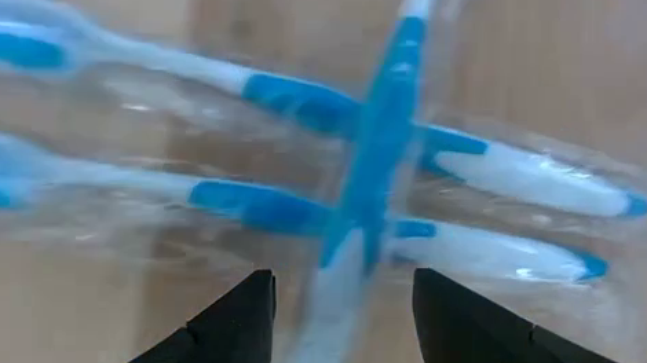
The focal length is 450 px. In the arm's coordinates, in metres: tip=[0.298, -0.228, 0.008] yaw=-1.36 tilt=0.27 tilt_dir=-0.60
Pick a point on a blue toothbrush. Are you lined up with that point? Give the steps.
Blue toothbrush: at (7, 29)
Going straight down, the gripper lands at: (334, 276)
Offset right in the image ~ -0.073 m
Offset up in the image ~ 0.060 m
Image right, in the arm's axes = (cos(yaw), sin(yaw)) = (cos(-1.36), sin(-1.36)) = (0.209, -0.978)
Image up, in the arm's axes = (-sin(yaw), cos(yaw)) = (0.978, 0.209)
Move = offset right * image right + offset up * image up = -0.073 * (0.209, -0.978) + 0.060 * (0.978, 0.209) = (0.043, 0.084) m
New position = tip + move = (0.298, -0.228) + (0.043, 0.084) = (0.341, -0.144) m
Length of the move = sqrt(0.043**2 + 0.084**2) = 0.094 m
Lined up (within 0.02 m)? 0.094 >= 0.02, so no
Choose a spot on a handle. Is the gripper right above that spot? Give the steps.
Handle: at (456, 249)
Going straight down, the gripper lands at: (334, 276)
Offset right in the image ~ 0.033 m
Offset up in the image ~ 0.006 m
Image right, in the arm's axes = (cos(yaw), sin(yaw)) = (cos(-1.36), sin(-1.36)) = (0.209, -0.978)
Image up, in the arm's axes = (-sin(yaw), cos(yaw)) = (0.978, 0.209)
Move = offset right * image right + offset up * image up = 0.033 * (0.209, -0.978) + 0.006 * (0.978, 0.209) = (0.013, -0.031) m
New position = tip + move = (0.298, -0.228) + (0.013, -0.031) = (0.311, -0.259) m
Length of the move = sqrt(0.013**2 + (-0.031)**2) = 0.034 m
Lined up (within 0.02 m)? 0.034 >= 0.02, so no
